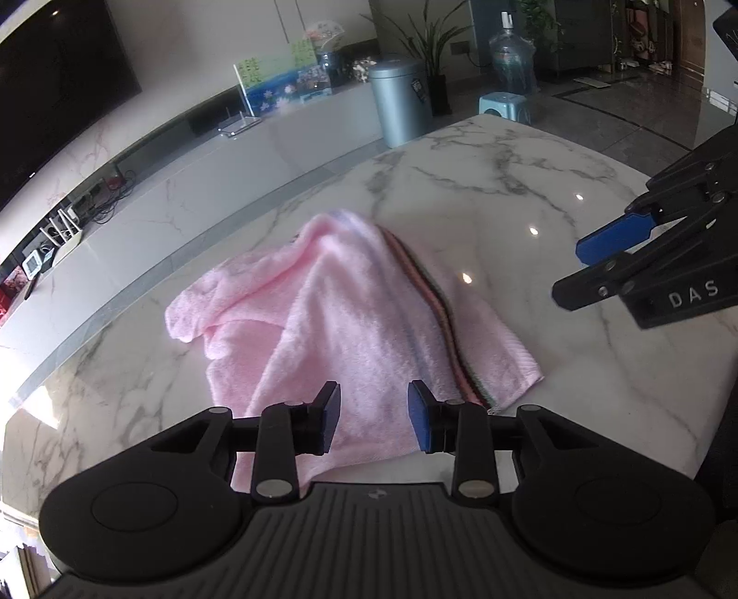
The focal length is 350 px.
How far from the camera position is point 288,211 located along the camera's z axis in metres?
0.418

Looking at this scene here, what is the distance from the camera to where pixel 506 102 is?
3.901 feet

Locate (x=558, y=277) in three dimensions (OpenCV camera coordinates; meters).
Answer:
(0.158, -0.028, 0.270)

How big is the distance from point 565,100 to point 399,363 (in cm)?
212.4

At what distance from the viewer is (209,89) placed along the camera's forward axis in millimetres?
1067

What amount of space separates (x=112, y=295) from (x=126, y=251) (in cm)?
19.4

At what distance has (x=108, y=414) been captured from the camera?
0.869 ft

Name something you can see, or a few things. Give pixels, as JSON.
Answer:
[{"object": "brown-and-green striped band", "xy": [437, 308]}]

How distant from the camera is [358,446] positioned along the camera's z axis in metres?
0.202

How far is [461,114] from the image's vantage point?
1.454 metres

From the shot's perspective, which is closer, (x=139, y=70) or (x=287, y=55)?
(x=139, y=70)

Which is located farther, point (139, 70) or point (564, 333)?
point (139, 70)

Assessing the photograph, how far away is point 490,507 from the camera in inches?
2.13

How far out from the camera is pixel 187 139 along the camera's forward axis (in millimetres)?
1174

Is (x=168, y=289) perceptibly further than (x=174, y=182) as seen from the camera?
No

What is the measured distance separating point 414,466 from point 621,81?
3269 millimetres

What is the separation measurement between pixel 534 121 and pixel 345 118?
893mm

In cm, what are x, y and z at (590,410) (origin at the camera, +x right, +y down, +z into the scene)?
(14.1, 6.7, 19.0)
